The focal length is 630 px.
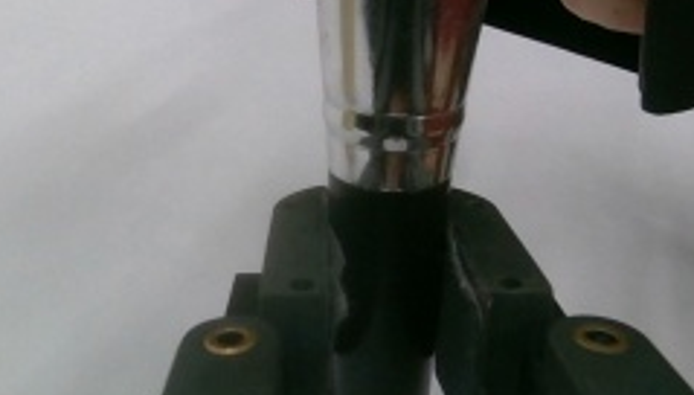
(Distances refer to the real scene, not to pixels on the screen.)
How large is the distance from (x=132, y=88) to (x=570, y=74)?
30.1 cm

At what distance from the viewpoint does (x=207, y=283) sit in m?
0.233

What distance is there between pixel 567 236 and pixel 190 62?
8.92 inches

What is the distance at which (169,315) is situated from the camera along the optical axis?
0.714 ft

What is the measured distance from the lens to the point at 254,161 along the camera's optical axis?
299mm

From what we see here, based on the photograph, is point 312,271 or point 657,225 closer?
point 312,271

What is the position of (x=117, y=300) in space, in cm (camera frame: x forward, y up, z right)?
(21.8, -3.6, -8.1)

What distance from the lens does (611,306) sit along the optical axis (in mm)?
268

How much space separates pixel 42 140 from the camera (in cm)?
28.0

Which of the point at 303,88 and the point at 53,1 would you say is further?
the point at 53,1

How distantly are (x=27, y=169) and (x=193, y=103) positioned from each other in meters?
0.096

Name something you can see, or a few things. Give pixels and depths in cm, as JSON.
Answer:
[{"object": "shiny silver ferrule", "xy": [399, 13], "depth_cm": 6.5}]

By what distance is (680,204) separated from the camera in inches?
13.63

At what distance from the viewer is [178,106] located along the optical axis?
12.76 inches

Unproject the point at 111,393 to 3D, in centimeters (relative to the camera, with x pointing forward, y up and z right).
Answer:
(18.9, -6.0, -7.2)

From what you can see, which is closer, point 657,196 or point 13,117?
point 13,117

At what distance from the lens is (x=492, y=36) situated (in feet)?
1.582

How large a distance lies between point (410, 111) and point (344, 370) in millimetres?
42
